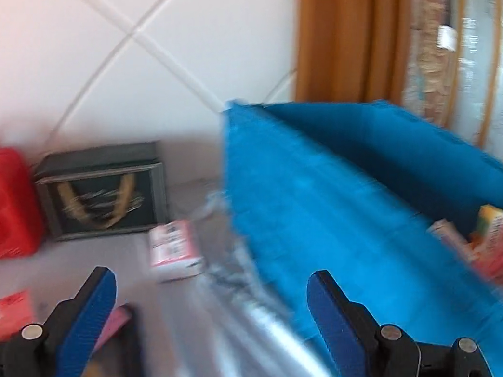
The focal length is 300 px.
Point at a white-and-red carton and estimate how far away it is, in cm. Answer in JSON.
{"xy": [175, 250], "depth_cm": 52.0}
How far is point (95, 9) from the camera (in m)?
0.529
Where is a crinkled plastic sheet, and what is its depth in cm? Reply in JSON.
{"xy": [248, 349], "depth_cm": 39.8}
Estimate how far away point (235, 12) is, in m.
0.632
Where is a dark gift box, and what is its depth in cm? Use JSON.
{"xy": [104, 200], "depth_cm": 58.1}
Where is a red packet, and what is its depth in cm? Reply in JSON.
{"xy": [4, 313], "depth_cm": 37.5}
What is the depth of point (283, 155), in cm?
34.3
